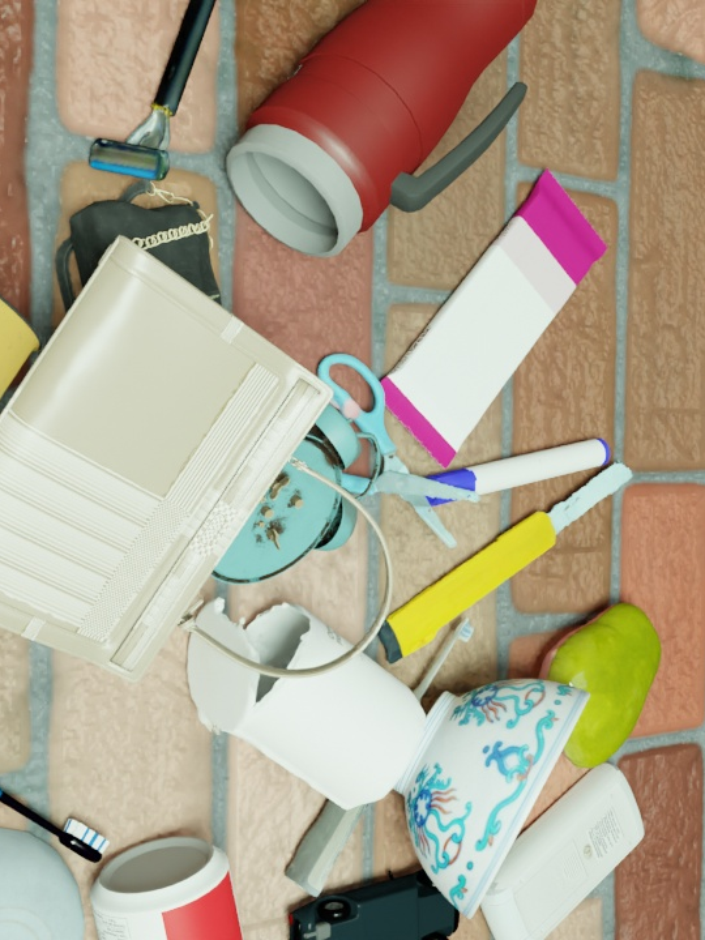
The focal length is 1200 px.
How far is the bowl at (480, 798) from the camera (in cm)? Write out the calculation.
Edge pixels: (568, 684), (451, 905)
True span parallel to the image plane ~ 14.5 cm
Apparent span = sqrt((568 - 451)**2 + (905 - 684)**2) = 250 px
Depth = focal length * true span / apparent span = 1200 * 14.5 / 250 = 69.6 cm
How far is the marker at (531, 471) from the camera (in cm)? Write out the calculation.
Edge pixels: (444, 483), (609, 446)
True span parallel to the image plane ~ 10.6 cm
Apparent span = sqrt((609 - 444)**2 + (483 - 446)**2) = 169 px
Depth = focal length * true span / apparent span = 1200 * 10.6 / 169 = 75.3 cm
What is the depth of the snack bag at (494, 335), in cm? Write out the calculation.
Edge pixels: (575, 204), (408, 432)
True span parallel to the image plane ~ 17.5 cm
Apparent span = sqrt((575 - 408)**2 + (432 - 204)**2) = 283 px
Depth = focal length * true span / apparent span = 1200 * 17.5 / 283 = 74.2 cm
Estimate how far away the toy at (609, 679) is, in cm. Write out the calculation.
Edge pixels: (601, 612), (600, 764)
True span parallel to the image plane ~ 10.0 cm
Apparent span = sqrt((601 - 600)**2 + (764 - 612)**2) = 152 px
Depth = focal length * true span / apparent span = 1200 * 10.0 / 152 = 78.9 cm
